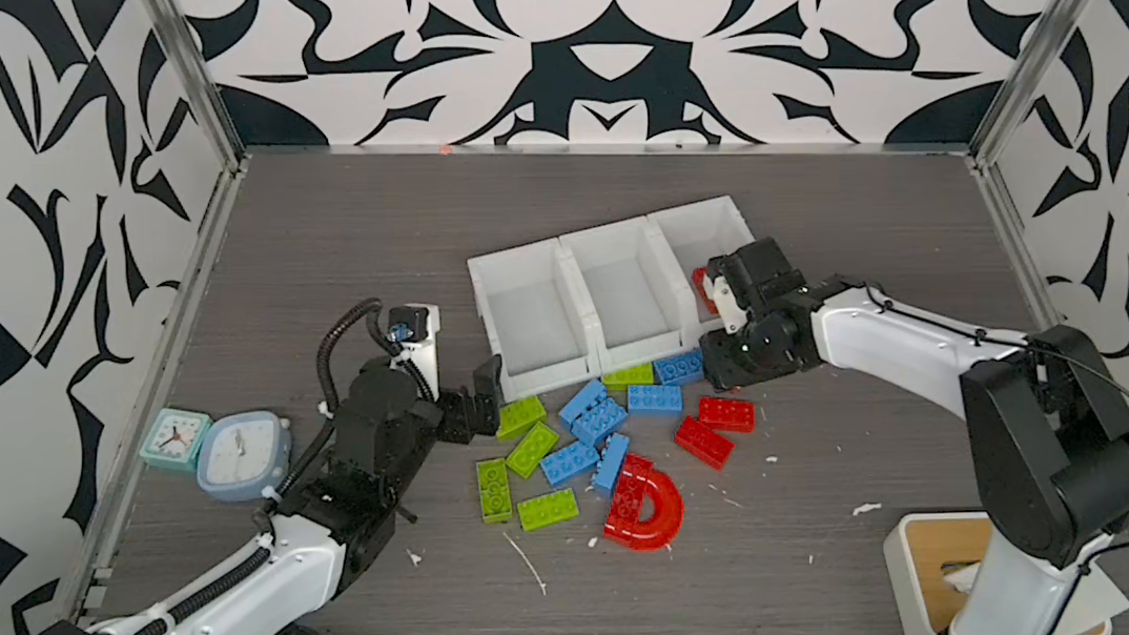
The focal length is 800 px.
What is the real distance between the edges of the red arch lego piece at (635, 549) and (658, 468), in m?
0.09
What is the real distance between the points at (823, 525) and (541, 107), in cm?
70.6
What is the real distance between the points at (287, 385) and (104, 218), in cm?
50.3
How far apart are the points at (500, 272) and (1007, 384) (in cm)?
63.4
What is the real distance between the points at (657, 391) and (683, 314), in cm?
9.9
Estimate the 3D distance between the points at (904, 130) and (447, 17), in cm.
72.7
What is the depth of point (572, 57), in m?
1.16
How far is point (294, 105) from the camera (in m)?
1.22
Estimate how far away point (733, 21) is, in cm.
112.0
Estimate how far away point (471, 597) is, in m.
0.84
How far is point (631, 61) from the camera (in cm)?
116.7
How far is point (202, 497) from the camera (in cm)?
87.3
